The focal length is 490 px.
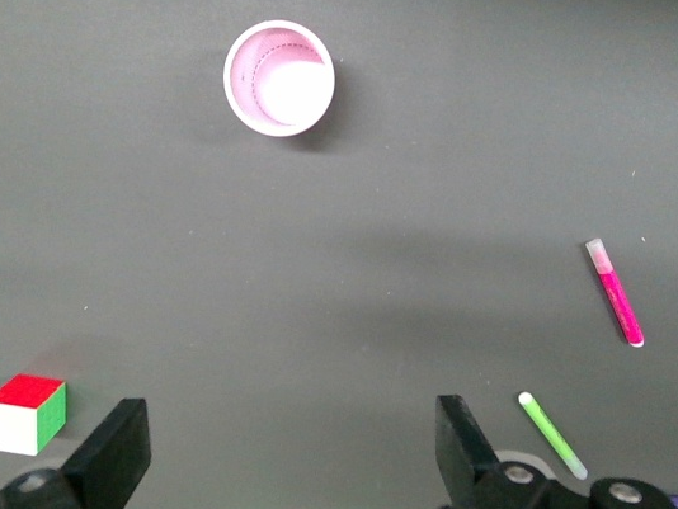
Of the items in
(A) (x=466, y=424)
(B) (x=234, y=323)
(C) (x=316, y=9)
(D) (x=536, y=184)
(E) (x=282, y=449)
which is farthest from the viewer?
(E) (x=282, y=449)

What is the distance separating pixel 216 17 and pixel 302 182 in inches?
7.18

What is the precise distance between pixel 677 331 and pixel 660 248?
0.102 metres

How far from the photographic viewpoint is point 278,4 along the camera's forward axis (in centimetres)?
46.8

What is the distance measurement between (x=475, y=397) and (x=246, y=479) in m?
0.301

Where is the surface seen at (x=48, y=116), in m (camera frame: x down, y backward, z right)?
(-0.145, -0.501, -0.304)

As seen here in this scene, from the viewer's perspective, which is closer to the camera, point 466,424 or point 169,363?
point 466,424

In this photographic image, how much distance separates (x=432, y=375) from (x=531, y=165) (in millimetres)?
256

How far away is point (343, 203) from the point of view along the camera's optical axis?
1.708ft

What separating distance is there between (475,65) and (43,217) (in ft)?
1.592

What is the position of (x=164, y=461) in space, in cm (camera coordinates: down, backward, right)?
(26.0, -61.6, -22.0)

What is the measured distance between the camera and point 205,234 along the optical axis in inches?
20.97

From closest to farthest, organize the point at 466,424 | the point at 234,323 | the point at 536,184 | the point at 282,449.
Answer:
the point at 466,424 < the point at 536,184 < the point at 234,323 < the point at 282,449

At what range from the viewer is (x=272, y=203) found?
52.2cm

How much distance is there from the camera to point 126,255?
0.541 meters

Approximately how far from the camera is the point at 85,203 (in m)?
0.526

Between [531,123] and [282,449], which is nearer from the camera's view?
[531,123]

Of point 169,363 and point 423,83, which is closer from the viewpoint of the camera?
point 423,83

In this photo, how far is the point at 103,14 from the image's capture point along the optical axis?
473mm

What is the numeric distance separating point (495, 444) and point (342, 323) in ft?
0.792

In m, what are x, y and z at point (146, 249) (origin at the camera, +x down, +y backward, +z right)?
(-0.006, -0.539, -0.213)

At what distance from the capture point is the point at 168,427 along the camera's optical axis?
0.602 metres

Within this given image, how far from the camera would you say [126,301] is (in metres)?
0.557
